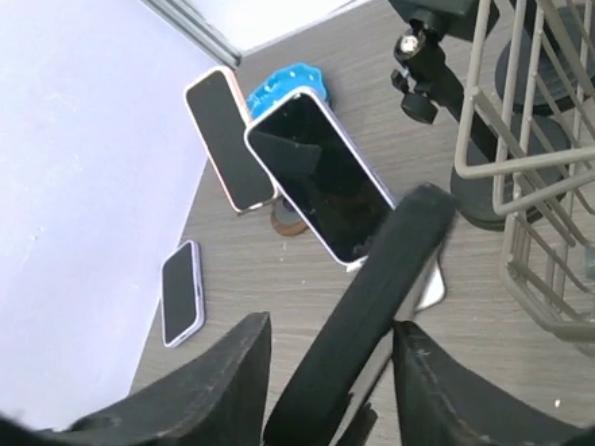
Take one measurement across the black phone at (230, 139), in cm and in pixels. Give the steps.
Physical size ~ 14.9 cm
Endpoints: (203, 74), (259, 206)
Apparent size = sqrt((259 - 203)**2 + (206 - 74)**2) = 143 px
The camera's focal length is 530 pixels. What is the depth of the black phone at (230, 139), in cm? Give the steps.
Depth = focal length * physical size / apparent size = 530 * 14.9 / 143 = 55.2 cm
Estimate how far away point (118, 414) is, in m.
0.08
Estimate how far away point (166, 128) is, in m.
0.86
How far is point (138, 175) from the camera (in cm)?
82.6
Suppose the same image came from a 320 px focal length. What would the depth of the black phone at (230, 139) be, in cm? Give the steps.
Depth = focal length * physical size / apparent size = 320 * 14.9 / 143 = 33.3 cm
